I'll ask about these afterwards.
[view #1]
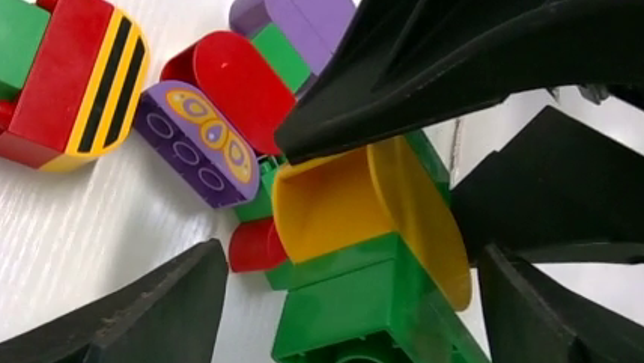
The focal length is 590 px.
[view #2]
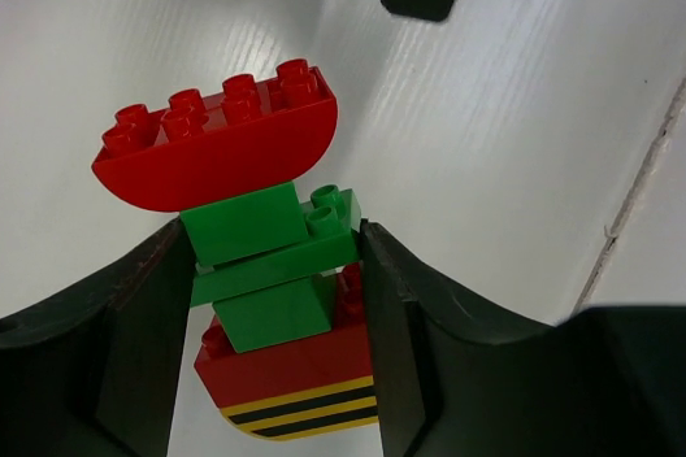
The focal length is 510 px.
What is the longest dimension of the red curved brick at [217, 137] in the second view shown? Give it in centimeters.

6.3

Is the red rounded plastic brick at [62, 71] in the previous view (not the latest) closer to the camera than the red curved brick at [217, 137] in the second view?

no

